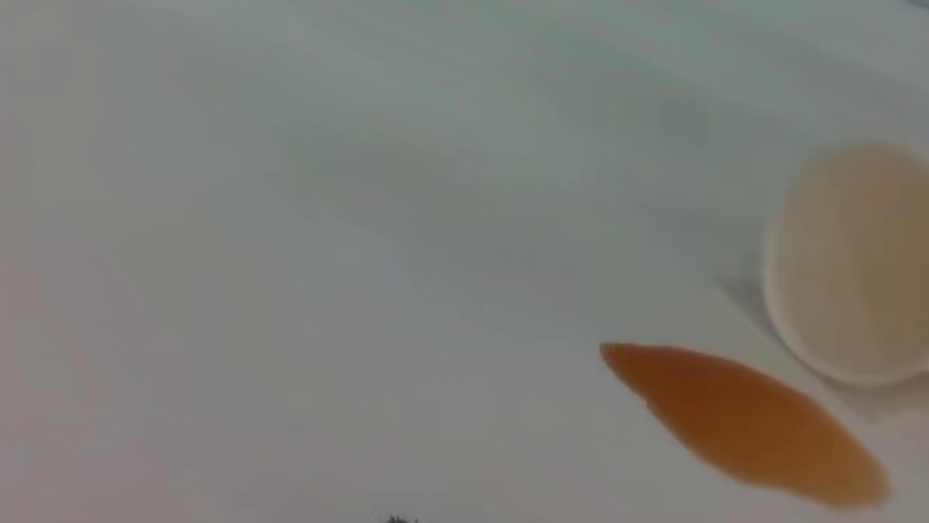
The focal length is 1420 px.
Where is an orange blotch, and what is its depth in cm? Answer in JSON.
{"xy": [745, 423], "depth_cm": 38.3}
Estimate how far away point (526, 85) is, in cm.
57.1
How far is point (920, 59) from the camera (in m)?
0.782
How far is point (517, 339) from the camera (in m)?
0.388
